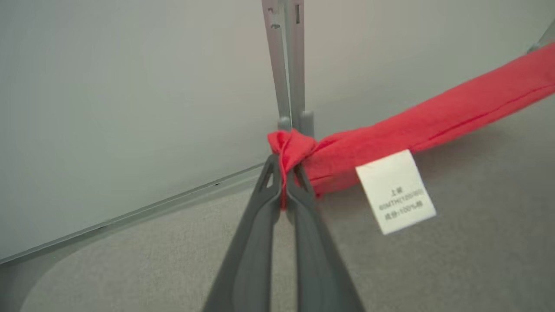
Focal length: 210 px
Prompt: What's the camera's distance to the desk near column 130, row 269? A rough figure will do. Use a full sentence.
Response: The depth of the desk near column 130, row 269 is 10 in.

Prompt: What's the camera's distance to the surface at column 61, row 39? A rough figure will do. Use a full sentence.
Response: The depth of the surface at column 61, row 39 is 13 in.

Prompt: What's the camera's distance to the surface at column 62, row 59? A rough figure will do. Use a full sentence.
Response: The depth of the surface at column 62, row 59 is 14 in.

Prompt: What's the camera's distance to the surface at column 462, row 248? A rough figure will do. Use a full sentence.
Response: The depth of the surface at column 462, row 248 is 9 in.

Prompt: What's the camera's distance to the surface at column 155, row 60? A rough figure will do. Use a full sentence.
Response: The depth of the surface at column 155, row 60 is 15 in.

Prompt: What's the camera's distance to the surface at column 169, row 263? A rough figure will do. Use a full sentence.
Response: The depth of the surface at column 169, row 263 is 10 in.

